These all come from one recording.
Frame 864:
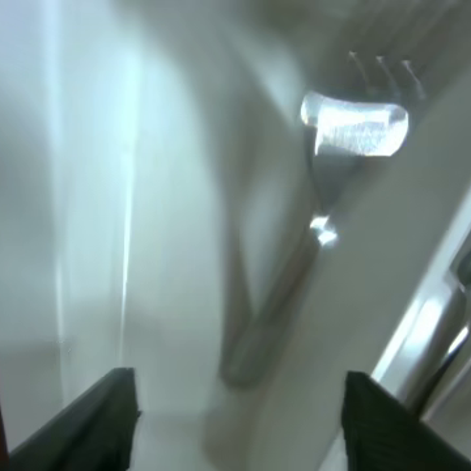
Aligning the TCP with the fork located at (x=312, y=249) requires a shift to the right.
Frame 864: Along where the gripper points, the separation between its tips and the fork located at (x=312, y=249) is three inches.
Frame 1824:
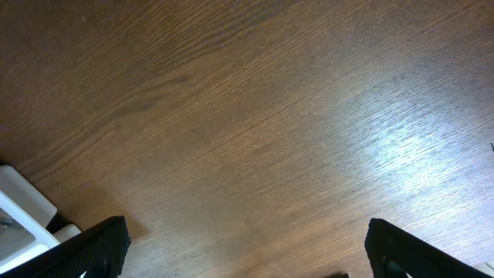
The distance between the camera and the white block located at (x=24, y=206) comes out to eleven inches.
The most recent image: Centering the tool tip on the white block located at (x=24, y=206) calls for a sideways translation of ten inches left.
